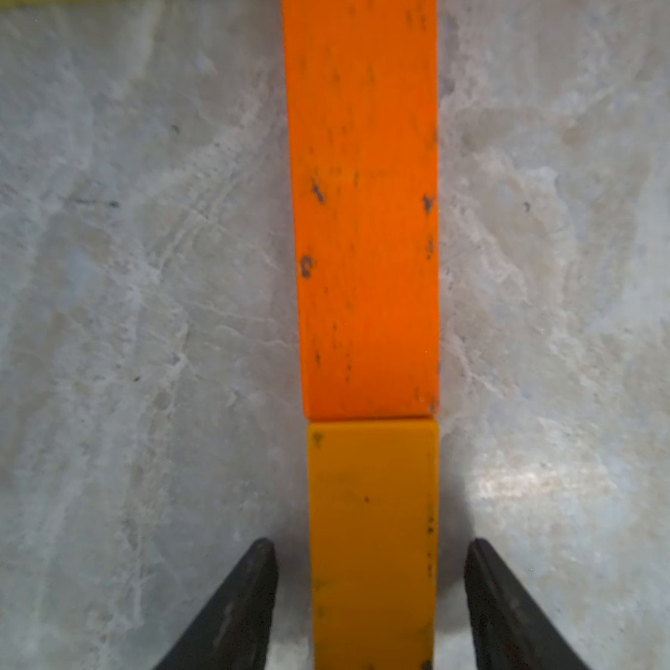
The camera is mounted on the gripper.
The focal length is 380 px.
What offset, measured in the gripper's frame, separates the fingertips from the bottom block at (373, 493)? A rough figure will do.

0 millimetres to the left, 24 millimetres up and 4 millimetres back.

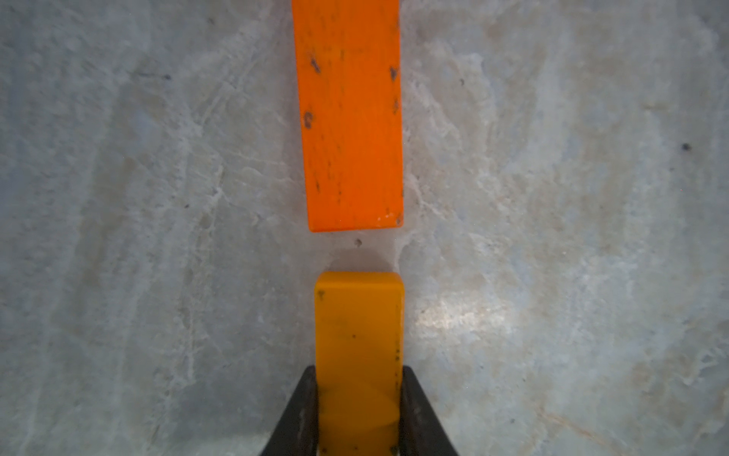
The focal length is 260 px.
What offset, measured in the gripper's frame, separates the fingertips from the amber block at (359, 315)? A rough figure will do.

0 millimetres to the left, 30 millimetres up and 2 millimetres back.

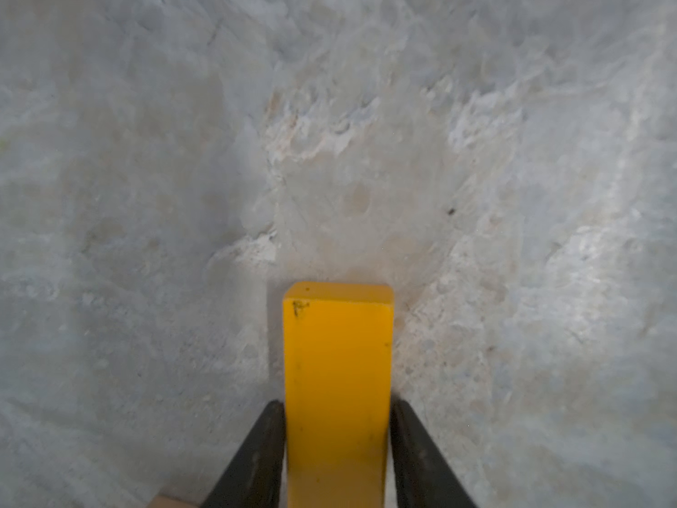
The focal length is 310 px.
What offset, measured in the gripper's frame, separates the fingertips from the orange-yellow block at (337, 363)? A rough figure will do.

1 millimetre to the left, 25 millimetres up and 5 millimetres back.

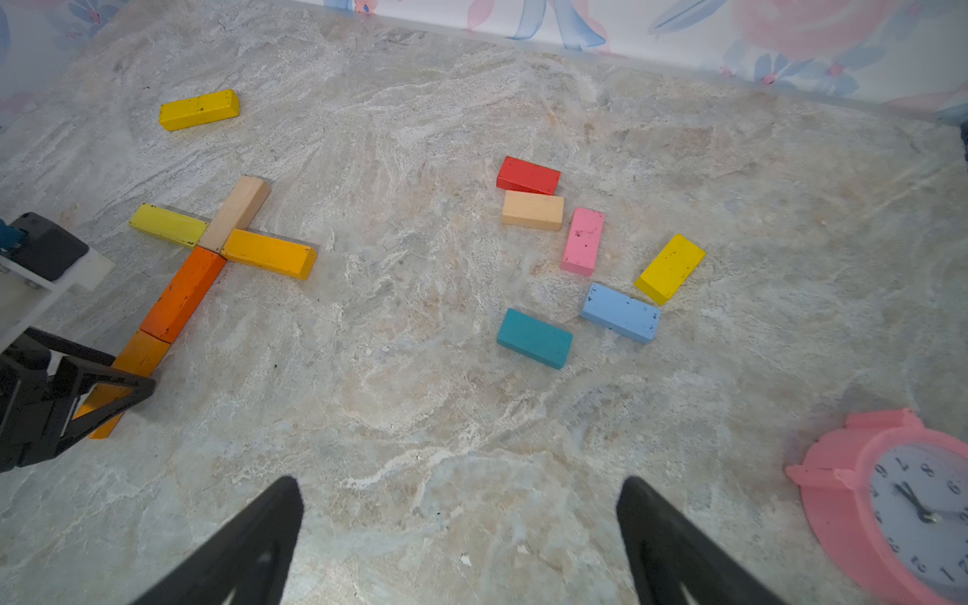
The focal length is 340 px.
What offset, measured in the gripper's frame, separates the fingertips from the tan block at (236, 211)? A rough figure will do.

242 millimetres to the left, 8 millimetres up and 295 millimetres forward.

